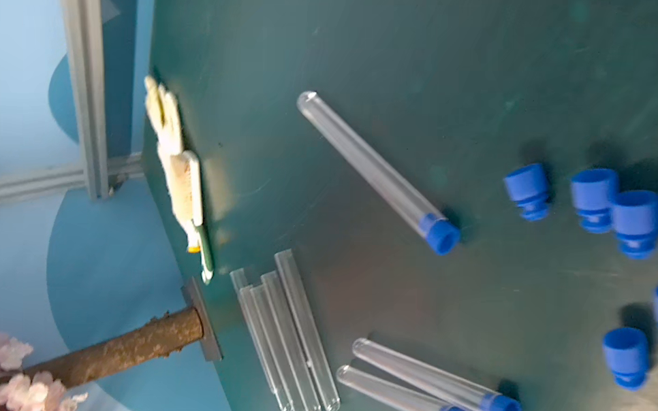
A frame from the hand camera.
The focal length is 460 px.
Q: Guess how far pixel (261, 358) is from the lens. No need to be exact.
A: 59 centimetres.
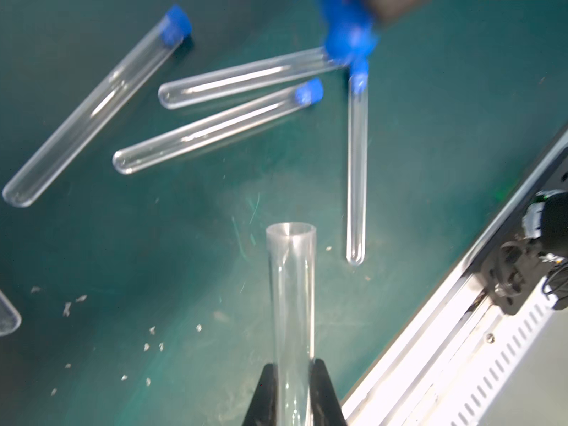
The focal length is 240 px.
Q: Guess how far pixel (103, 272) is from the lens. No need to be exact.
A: 16 centimetres.
